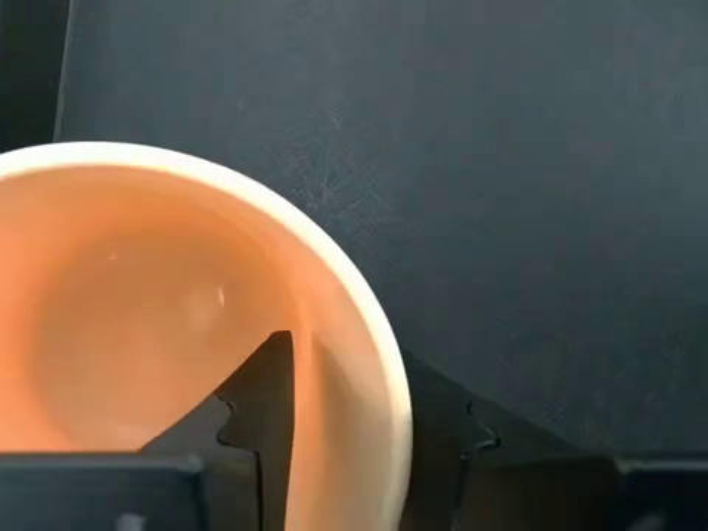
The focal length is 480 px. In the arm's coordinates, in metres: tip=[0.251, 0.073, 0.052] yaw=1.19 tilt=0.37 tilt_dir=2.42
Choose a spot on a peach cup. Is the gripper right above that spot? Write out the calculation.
Peach cup: pixel (90, 326)
Where the gripper would land: (331, 353)
Gap right in the image ≈ -0.062 m
Gap up in the image ≈ 0.003 m
Image right, in the arm's axes = (cos(yaw), sin(yaw)) = (cos(1.19), sin(1.19)) = (0.372, 0.928)
Image up, in the arm's axes = (-sin(yaw), cos(yaw)) = (-0.928, 0.372)
Move = gap right × image right + gap up × image up = -0.062 × (0.372, 0.928) + 0.003 × (-0.928, 0.372) = (-0.026, -0.056) m
Target = tip + move = (0.251, 0.073) + (-0.026, -0.056) = (0.225, 0.017) m
Distance to move = √((-0.026)² + (-0.056)²) = 0.062 m
Lined up (within 0.02 m)? 0.062 ≥ 0.02, so no
